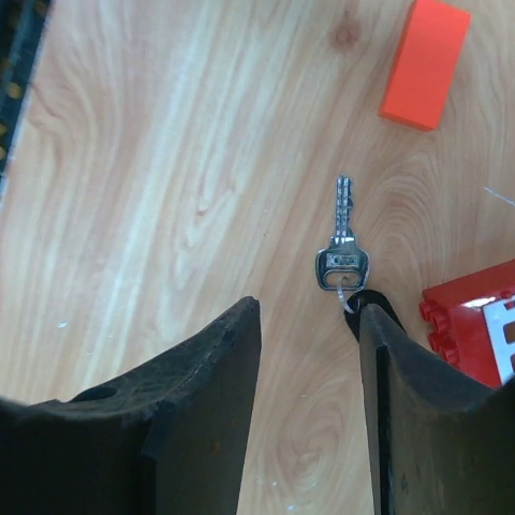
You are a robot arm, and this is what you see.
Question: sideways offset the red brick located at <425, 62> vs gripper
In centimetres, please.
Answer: Looks like 4.7 cm to the right.

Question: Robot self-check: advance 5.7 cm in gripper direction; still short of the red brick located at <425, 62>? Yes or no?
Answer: yes

